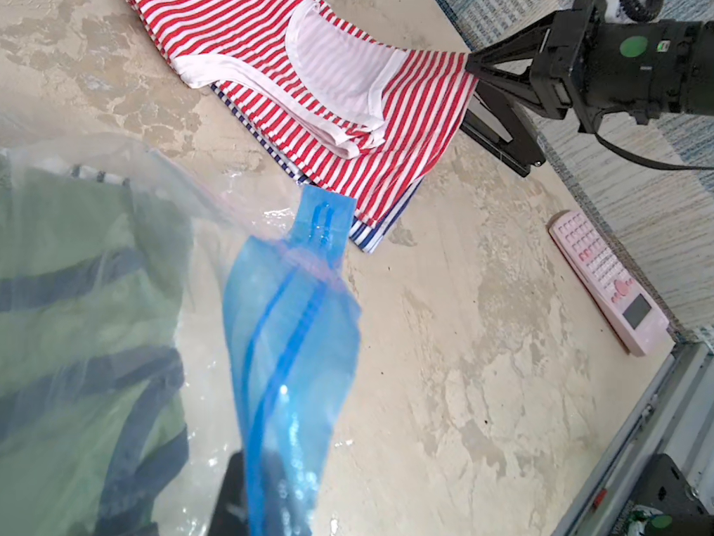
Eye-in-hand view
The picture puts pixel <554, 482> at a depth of 46.2 centimeters.
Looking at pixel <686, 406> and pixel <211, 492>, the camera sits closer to pixel <211, 492>.
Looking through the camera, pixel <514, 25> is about 68.3 centimeters away.
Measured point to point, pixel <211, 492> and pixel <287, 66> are 34.9 centimeters apart.
